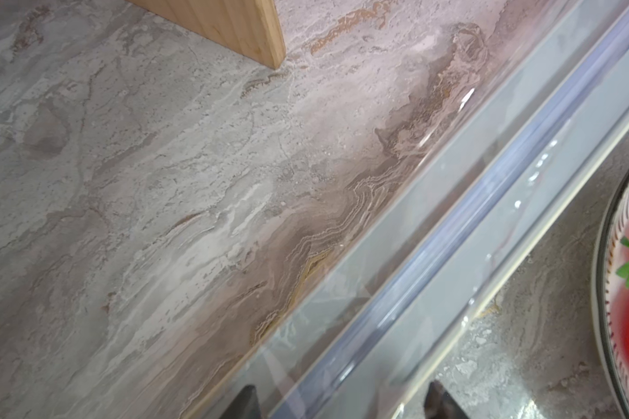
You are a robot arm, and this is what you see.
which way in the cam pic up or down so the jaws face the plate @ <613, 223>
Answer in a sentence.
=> Move the hand up.
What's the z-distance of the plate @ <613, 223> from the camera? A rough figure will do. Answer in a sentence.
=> It's roughly 13cm from the lens.
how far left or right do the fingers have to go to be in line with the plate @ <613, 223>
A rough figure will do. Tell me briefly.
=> For the plate @ <613, 223>: 12cm to the right.
